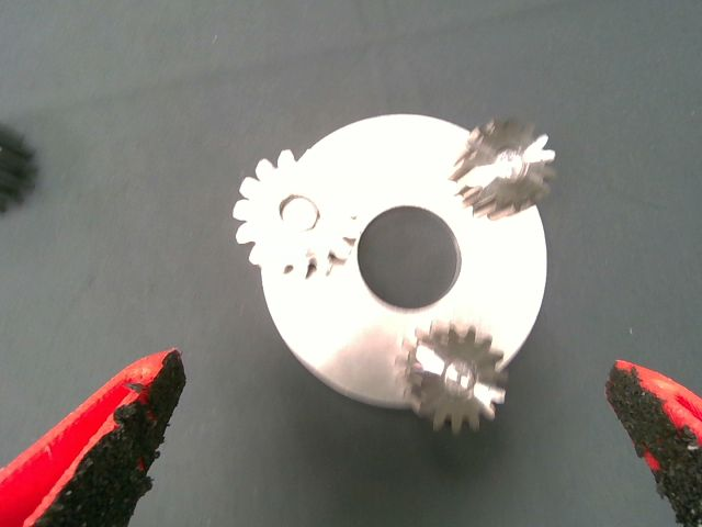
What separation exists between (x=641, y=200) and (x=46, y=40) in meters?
0.311

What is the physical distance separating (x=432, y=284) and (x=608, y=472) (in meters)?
0.135

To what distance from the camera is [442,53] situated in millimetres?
223

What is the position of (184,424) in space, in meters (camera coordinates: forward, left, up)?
(0.195, 0.080, -0.071)

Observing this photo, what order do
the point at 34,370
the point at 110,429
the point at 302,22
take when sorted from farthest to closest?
the point at 302,22, the point at 34,370, the point at 110,429

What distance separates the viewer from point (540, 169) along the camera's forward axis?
0.180m

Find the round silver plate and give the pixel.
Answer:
(498, 264)

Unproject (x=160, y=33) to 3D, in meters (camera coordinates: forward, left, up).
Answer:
(0.206, 0.096, 0.114)

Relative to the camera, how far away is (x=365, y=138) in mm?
209

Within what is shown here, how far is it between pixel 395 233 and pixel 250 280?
0.240 feet

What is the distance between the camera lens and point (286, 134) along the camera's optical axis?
0.686 feet

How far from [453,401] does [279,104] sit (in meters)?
0.161

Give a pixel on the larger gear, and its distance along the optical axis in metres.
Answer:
[289,216], 0.170 metres

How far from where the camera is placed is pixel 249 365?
20.0 centimetres

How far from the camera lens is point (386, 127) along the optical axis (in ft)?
0.690

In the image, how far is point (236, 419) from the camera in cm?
19.8

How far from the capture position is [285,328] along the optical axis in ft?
0.655

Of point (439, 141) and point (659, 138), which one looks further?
point (659, 138)
